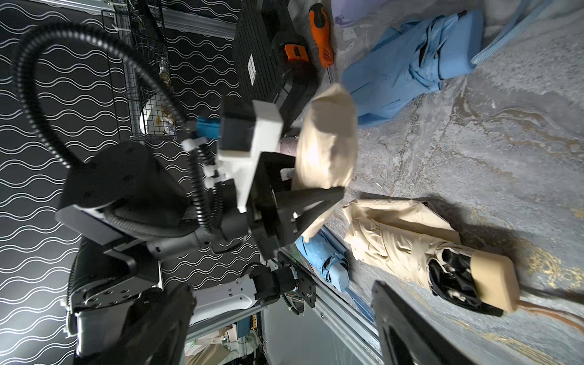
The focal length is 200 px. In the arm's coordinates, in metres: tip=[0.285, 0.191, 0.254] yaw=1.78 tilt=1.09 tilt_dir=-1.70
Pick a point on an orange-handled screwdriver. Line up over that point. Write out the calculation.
Orange-handled screwdriver: pixel (322, 38)
Going straight down, the gripper lands at: (494, 212)
Gap right in the image ≈ -0.254 m
Gap up in the image ≈ 0.246 m
Image right, in the arm's axes = (cos(yaw), sin(yaw)) = (cos(1.78), sin(1.78)) = (-0.208, 0.978)
Image up, in the arm's axes = (-sin(yaw), cos(yaw)) = (-0.978, -0.208)
Move = gap right * image right + gap up * image up = -0.254 * (-0.208, 0.978) + 0.246 * (-0.978, -0.208) = (-0.188, -0.300) m
Goal = tip + move = (0.285, 0.191) + (-0.188, -0.300) = (0.097, -0.109) m
Distance to move = sqrt((-0.188)^2 + (-0.300)^2) = 0.354 m
Lined up already (within 0.02 m)? 0.354 >= 0.02, so no
